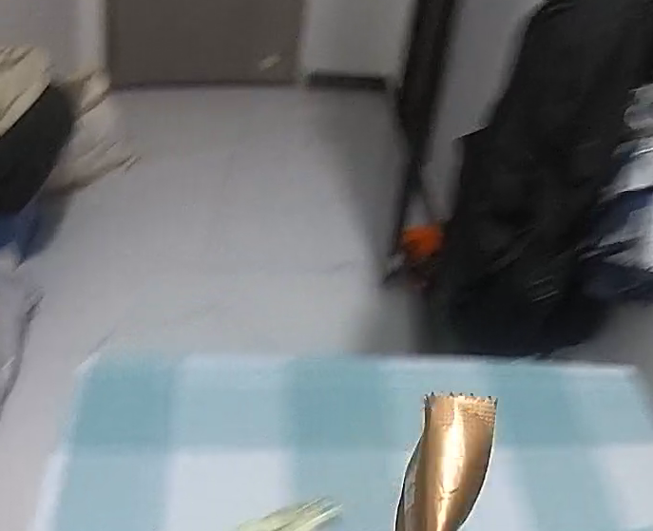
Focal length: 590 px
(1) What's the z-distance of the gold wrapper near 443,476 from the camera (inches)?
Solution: I'd say 4.1 inches.
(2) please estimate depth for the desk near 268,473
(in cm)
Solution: About 33.6 centimetres from the camera.
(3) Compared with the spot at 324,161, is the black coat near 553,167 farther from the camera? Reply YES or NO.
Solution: NO.
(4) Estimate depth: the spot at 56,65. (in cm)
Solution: Estimated at 200.8 centimetres.
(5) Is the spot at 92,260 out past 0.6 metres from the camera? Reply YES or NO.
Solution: YES.
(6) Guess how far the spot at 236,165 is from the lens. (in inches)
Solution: Somewhere near 67.0 inches.
